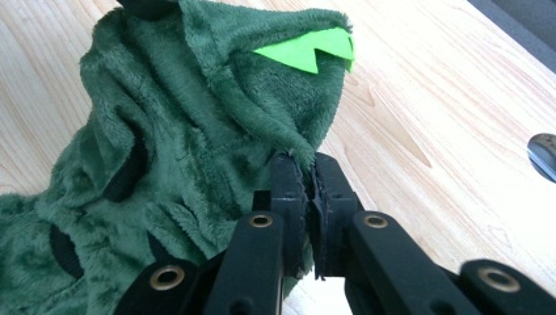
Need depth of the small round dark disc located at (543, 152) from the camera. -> about 10.0 inches
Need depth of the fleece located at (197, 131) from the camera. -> about 5.2 inches
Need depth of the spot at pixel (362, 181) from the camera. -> about 9.1 inches
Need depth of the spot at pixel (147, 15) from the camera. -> about 4.6 inches
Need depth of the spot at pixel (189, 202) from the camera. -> about 5.3 inches
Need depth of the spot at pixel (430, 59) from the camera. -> about 11.2 inches
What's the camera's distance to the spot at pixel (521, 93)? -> about 10.9 inches
